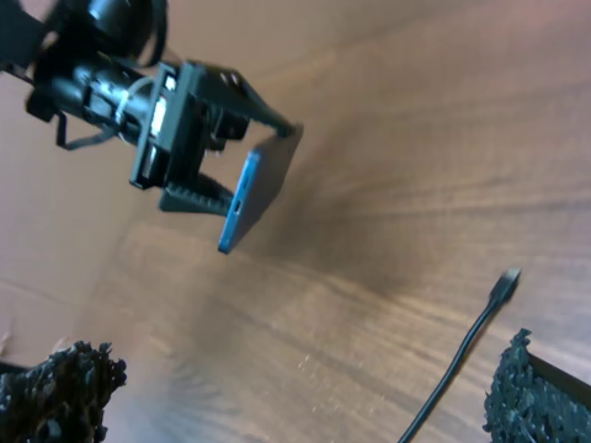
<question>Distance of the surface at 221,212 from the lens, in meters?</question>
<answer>0.320 m.</answer>
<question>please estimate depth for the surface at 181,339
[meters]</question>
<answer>0.565 m.</answer>
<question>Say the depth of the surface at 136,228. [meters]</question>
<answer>0.926 m.</answer>
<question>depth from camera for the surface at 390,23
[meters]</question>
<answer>0.569 m.</answer>
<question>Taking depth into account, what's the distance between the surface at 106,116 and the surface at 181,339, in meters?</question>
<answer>0.358 m.</answer>
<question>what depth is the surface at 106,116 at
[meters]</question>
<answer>0.305 m.</answer>
